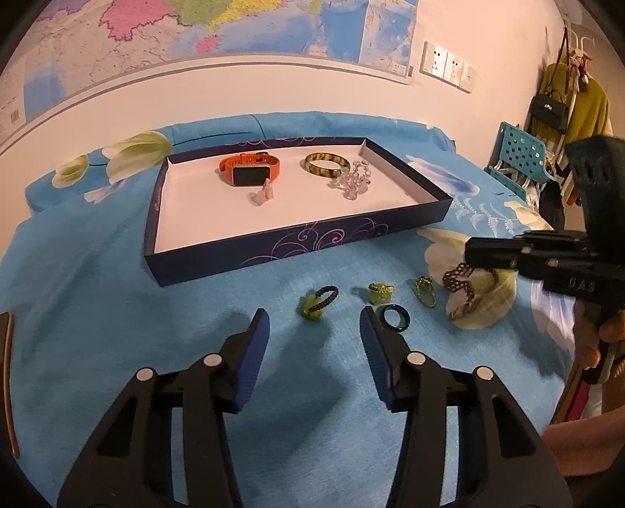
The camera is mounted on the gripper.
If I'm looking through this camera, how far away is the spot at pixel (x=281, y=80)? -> 13.0 in.
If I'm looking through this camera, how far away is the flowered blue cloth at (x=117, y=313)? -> 4.9 in.
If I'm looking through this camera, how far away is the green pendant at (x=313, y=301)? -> 6.0 in.
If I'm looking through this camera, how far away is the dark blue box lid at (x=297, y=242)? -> 7.0 in.
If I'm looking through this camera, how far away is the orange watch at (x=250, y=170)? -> 9.5 in.
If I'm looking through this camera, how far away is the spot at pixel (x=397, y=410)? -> 2.5 in.
